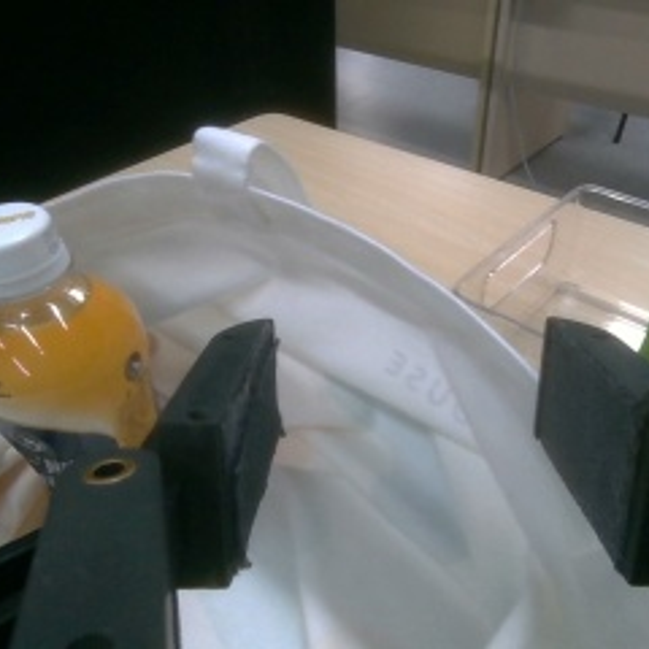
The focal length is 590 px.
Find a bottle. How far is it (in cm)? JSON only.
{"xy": [44, 342], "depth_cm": 18.3}
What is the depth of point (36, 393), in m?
0.184
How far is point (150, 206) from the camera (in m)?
0.233
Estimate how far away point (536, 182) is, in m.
1.816
